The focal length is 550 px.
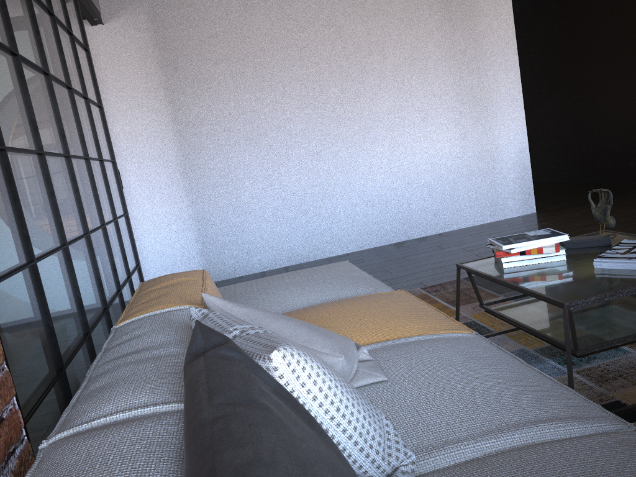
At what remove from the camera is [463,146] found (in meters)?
5.42

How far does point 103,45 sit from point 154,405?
451 cm

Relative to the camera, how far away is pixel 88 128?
10.5ft

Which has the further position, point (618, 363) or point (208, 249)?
point (208, 249)

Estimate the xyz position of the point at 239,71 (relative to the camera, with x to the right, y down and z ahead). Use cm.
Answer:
(-70, -152, 492)

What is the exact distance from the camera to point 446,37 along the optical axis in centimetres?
525

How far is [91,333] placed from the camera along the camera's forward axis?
235 centimetres

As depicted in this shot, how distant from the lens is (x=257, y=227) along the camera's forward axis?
512cm

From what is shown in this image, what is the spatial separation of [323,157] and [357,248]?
93 cm

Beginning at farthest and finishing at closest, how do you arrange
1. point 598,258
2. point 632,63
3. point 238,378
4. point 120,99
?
point 632,63 → point 120,99 → point 598,258 → point 238,378

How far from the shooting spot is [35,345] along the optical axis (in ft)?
5.54

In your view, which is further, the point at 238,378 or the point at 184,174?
the point at 184,174

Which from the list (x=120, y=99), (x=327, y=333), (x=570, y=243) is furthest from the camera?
(x=120, y=99)

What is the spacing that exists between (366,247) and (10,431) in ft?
14.9

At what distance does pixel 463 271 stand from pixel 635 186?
351 cm

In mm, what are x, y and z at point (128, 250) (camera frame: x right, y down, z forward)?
(-1273, 57, 3694)

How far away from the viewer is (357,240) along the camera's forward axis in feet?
17.5

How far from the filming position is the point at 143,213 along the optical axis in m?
4.90

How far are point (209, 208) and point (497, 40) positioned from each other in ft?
10.6

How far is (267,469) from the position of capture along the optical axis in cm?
57

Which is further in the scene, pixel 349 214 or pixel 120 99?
pixel 349 214

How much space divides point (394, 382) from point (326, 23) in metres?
4.36

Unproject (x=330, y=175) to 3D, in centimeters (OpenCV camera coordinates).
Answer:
(12, -63, 519)
